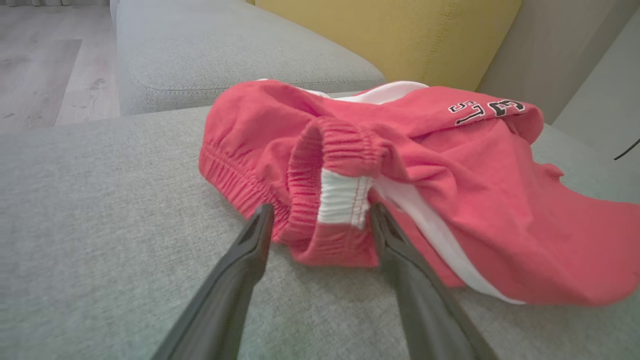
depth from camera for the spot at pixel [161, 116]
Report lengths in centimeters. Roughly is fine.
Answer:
22 cm
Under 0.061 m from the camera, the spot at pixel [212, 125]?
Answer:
No
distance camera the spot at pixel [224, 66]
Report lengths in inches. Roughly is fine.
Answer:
16 in
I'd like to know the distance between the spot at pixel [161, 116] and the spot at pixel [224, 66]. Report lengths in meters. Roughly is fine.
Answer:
0.24 m
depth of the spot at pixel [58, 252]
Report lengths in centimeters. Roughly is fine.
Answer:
11 cm
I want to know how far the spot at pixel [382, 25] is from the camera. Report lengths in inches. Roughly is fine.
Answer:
25 in
